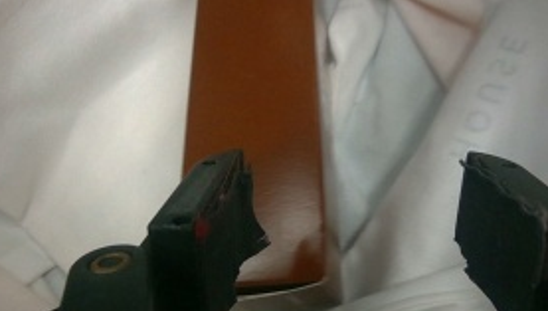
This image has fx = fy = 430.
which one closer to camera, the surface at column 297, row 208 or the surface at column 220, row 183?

The surface at column 220, row 183.

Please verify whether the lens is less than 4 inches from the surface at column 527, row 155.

No.

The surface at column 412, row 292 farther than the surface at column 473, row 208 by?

1.9 inches.

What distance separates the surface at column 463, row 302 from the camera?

5.0 inches.

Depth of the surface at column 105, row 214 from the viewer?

8.6 inches.

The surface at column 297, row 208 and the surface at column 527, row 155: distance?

3.3 inches.

